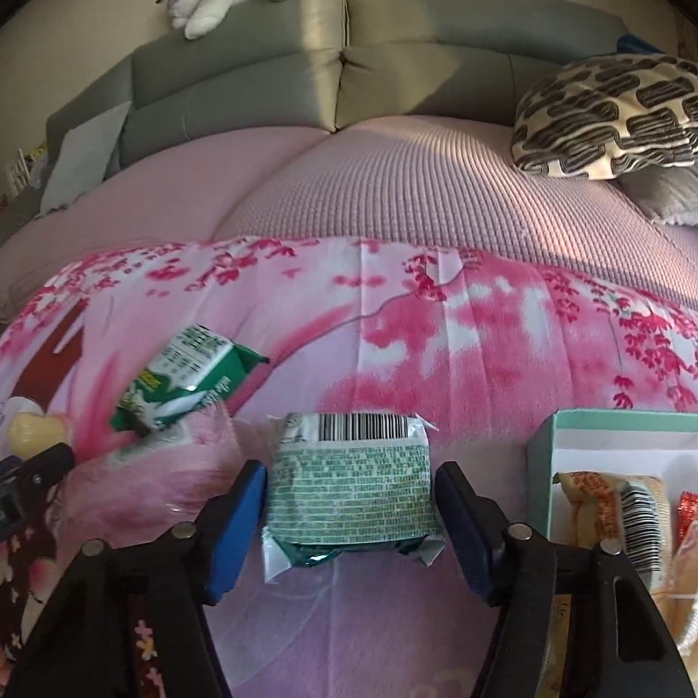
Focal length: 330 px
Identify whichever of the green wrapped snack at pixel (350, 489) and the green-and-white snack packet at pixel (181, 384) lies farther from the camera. the green-and-white snack packet
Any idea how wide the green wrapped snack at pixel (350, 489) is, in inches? 2.3 in
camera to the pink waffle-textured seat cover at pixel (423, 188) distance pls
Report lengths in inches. 10.6 in
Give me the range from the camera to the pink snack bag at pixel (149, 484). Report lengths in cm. 10.1 cm
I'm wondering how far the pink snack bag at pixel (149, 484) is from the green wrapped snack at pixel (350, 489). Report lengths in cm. 7.4 cm
